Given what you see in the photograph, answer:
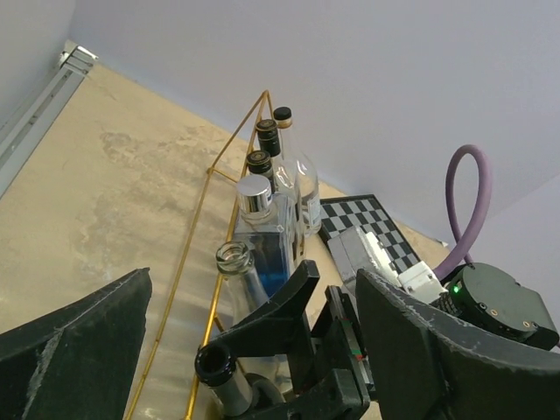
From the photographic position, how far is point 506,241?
1.089 metres

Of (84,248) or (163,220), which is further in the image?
(163,220)

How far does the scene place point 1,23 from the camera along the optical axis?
1.408 ft

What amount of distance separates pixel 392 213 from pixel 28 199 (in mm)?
925

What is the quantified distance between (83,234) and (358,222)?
0.621 m

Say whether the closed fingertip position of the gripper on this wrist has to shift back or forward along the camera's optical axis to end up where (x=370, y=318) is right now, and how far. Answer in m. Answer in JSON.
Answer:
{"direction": "back", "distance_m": 0.021}

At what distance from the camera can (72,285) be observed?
18.07 inches

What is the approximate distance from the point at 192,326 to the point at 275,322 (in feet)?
0.867

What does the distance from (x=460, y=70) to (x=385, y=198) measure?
0.388 metres

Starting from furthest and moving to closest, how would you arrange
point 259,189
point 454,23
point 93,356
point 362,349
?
1. point 454,23
2. point 259,189
3. point 362,349
4. point 93,356

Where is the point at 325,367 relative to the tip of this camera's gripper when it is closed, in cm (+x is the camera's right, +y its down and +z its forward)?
(4.2, 8.3, 10.9)

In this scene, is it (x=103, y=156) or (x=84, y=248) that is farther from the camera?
(x=103, y=156)

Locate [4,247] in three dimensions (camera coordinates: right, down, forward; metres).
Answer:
(-0.330, 0.045, 0.439)

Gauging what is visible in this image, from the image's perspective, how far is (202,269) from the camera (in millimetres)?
589

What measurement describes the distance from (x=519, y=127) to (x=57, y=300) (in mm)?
1033

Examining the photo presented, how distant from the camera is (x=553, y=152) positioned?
0.988 meters

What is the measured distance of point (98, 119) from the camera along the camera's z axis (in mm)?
651

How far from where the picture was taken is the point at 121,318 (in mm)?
115

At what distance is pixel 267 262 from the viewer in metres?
0.397

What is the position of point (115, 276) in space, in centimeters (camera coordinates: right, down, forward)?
(-22.1, 8.9, 50.0)

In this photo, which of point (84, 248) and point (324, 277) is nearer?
point (84, 248)

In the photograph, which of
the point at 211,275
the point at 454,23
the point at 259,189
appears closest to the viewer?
the point at 259,189

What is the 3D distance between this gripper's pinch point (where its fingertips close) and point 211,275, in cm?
46.3

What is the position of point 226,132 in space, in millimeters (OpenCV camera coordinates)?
(-124, -177, 861)

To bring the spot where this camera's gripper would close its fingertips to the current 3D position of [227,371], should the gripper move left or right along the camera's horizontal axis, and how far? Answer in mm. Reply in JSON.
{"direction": "left", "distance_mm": 25}

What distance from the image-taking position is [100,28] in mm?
727

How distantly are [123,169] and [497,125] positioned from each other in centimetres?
85.7
